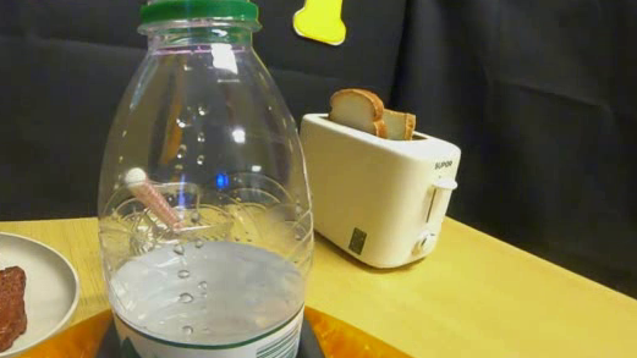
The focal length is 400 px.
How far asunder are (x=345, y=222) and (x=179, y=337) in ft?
1.29

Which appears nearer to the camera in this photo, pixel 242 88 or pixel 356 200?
pixel 242 88

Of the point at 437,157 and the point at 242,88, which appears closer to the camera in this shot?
the point at 242,88

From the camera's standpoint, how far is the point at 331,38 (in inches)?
31.18

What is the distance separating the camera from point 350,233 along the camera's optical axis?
474 millimetres

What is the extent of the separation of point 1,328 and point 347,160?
39.8cm

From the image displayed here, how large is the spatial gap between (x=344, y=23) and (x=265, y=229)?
0.81m

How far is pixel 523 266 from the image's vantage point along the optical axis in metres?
0.52

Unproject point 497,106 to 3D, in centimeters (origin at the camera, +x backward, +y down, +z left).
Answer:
(-96.5, -19.9, -47.8)

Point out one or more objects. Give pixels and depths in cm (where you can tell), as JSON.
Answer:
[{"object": "clear plastic bottle", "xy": [207, 208]}, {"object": "wooden table", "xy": [487, 306], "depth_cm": 40.4}]

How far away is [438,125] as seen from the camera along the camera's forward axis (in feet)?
3.46

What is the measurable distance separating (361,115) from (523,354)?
14.33 inches

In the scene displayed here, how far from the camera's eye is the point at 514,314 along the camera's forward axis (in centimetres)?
39.0

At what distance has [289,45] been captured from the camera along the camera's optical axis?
2.304 feet

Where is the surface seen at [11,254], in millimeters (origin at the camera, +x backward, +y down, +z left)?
(-299, 93, 289)

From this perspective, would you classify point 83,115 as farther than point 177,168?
Yes

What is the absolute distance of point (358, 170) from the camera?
0.46 m

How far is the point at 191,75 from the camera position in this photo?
0.09 meters
